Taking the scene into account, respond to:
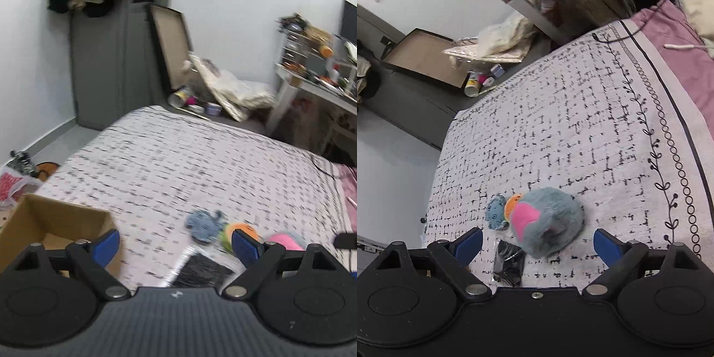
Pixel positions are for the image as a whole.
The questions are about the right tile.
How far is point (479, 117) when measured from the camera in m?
0.59

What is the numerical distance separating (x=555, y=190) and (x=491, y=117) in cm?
38.5

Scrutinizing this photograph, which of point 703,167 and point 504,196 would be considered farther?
point 504,196

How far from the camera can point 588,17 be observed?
61.2 centimetres

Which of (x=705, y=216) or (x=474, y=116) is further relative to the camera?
(x=474, y=116)

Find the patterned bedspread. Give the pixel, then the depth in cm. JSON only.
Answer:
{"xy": [586, 132], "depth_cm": 31.1}

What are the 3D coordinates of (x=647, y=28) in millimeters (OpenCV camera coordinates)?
(245, -332, 309)

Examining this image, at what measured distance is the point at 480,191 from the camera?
43.5 cm

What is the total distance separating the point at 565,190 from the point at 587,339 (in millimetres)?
262

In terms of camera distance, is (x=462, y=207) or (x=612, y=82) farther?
(x=462, y=207)

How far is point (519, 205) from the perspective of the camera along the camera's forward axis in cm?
24.5

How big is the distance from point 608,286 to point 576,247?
0.20 metres

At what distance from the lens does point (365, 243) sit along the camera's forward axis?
1147 millimetres

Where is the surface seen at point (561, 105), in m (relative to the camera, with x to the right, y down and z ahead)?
(0.050, -0.141, 0.379)

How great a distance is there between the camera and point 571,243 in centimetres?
25.3

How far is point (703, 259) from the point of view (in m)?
0.15

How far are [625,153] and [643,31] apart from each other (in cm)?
31.7

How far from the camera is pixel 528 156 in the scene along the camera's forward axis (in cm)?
38.4
